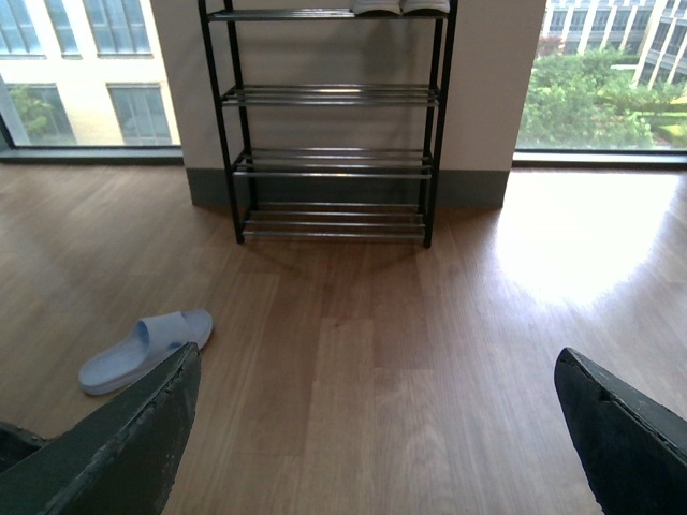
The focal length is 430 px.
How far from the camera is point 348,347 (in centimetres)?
81.3

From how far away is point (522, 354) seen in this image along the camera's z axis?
31.08 inches

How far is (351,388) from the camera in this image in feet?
2.387

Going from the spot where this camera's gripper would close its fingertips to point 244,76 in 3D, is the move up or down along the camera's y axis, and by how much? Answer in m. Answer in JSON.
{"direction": "up", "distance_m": 0.511}

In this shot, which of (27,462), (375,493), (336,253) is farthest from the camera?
(336,253)

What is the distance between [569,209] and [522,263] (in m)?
0.393

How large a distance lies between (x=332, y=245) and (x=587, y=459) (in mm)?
1062

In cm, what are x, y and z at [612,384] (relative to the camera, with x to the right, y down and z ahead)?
(5.3, 2.4, 8.3)

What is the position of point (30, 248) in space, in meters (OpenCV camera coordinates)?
(-0.848, -0.039, 1.146)

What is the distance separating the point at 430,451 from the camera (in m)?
0.630

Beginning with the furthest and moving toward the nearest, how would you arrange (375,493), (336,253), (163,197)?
(163,197)
(336,253)
(375,493)

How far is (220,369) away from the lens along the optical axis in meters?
0.768

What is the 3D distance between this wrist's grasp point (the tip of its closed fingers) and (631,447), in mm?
51

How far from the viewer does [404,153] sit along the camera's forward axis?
1258 millimetres

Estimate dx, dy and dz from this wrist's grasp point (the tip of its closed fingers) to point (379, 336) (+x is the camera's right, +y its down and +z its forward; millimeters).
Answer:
(62, 122, 737)

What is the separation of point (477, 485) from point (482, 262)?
1.941 feet

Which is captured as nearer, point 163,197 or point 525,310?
point 525,310

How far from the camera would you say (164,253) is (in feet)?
3.660

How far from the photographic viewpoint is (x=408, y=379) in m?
0.744

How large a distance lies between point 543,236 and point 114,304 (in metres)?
1.093

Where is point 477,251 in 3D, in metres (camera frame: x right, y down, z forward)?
(0.344, -0.029, 1.105)

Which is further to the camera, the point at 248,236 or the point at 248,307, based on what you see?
the point at 248,236

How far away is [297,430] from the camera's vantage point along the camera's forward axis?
66.0 centimetres

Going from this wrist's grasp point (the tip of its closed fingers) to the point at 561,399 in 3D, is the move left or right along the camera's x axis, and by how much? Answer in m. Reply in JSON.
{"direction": "right", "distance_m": 0.042}

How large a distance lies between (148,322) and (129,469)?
0.786m

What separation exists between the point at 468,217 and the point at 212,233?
74.8 centimetres

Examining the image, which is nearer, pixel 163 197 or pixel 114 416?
pixel 114 416
